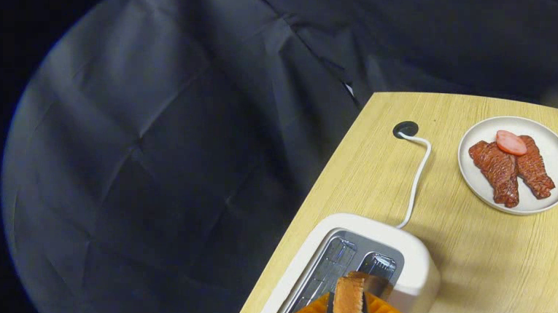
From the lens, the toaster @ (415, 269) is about 135mm away.
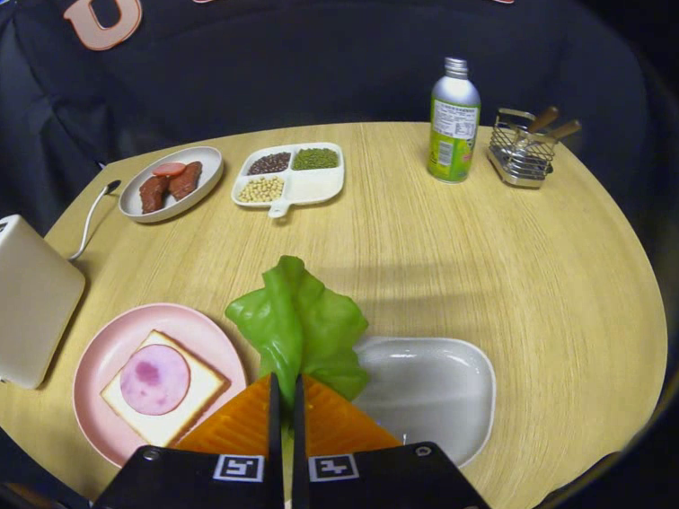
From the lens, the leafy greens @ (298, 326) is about 145mm away.
